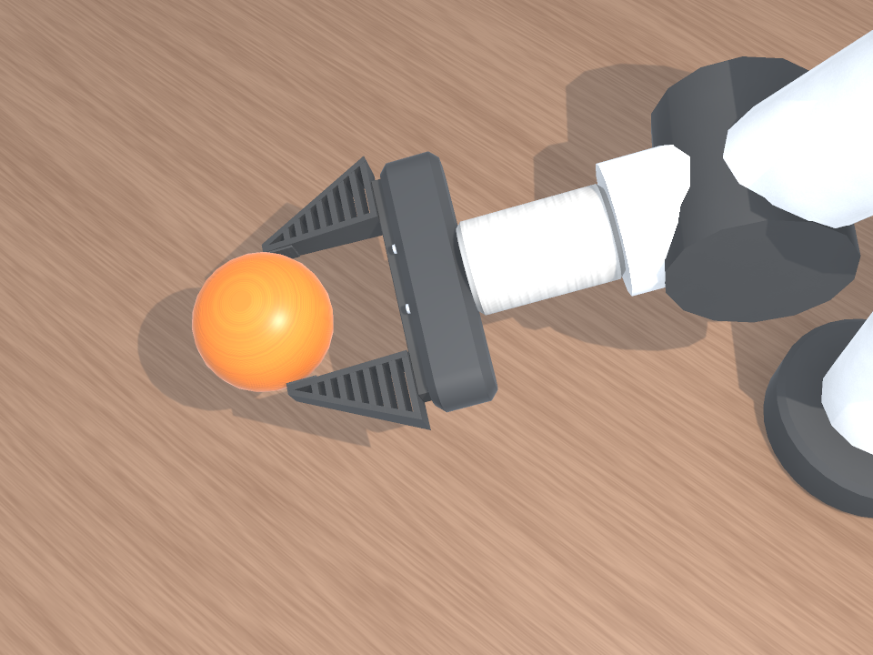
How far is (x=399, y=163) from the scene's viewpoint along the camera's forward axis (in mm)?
565

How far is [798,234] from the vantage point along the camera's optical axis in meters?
0.486

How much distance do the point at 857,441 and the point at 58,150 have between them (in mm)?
559

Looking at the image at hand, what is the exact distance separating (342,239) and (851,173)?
0.862 feet

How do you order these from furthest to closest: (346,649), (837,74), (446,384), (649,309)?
(649,309) > (346,649) > (446,384) > (837,74)

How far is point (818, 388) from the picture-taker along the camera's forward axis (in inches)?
24.90

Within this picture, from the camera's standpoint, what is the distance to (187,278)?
2.294 feet

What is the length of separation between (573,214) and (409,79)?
30.6 cm

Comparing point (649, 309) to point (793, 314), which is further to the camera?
point (649, 309)

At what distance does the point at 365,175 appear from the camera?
1.869 feet

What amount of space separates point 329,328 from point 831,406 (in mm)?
295

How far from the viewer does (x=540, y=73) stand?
31.44 inches

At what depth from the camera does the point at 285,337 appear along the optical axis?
1.738 feet

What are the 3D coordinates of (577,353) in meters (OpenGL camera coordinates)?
(0.090, -0.017, -0.680)

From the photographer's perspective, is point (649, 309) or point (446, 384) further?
point (649, 309)

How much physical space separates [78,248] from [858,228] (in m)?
0.531

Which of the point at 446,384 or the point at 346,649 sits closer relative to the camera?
the point at 446,384

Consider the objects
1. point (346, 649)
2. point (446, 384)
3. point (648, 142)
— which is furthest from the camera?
point (648, 142)

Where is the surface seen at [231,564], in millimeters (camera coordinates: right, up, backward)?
(-117, -135, -605)

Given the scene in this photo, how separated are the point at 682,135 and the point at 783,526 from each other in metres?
0.248

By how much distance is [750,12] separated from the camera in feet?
2.746

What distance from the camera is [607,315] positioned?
695mm

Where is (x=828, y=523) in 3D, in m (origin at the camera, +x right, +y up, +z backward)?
(0.231, -0.116, -0.628)
